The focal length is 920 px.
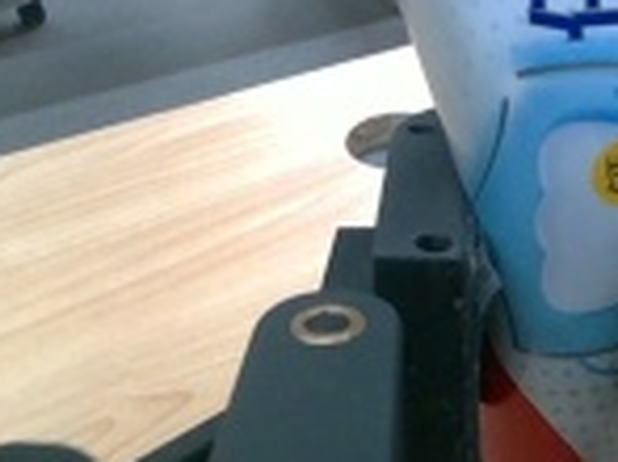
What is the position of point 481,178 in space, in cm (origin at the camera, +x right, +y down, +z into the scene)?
(1.6, -0.5, 8.4)

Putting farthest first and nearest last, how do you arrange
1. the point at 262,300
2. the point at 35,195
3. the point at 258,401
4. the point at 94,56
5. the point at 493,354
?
1. the point at 94,56
2. the point at 35,195
3. the point at 262,300
4. the point at 493,354
5. the point at 258,401

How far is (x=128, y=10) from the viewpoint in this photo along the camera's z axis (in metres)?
2.045

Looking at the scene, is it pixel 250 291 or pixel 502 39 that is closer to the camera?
pixel 502 39

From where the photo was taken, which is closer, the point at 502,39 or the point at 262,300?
the point at 502,39

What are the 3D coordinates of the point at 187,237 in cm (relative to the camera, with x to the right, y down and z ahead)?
(-4.9, 0.2, 39.6)

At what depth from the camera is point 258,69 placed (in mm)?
1792

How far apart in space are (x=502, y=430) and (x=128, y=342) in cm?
27.1

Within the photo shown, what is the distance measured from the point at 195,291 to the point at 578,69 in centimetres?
30.1

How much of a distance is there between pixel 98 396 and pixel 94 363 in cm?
1.6

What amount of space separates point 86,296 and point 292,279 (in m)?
0.078

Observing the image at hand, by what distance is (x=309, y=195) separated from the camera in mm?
411

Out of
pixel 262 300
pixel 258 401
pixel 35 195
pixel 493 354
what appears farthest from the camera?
pixel 35 195

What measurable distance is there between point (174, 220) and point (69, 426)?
0.109 m

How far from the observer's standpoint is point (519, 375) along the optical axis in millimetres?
90

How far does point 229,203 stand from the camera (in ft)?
1.354

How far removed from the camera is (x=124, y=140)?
46.0 cm

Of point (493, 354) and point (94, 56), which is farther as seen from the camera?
point (94, 56)

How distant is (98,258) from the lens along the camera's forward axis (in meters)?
0.391

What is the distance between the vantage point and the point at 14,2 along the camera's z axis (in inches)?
76.68

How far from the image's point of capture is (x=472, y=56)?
0.258ft

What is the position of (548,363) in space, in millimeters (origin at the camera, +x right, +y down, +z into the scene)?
(23, 13, 88)

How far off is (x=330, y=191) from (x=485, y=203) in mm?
329
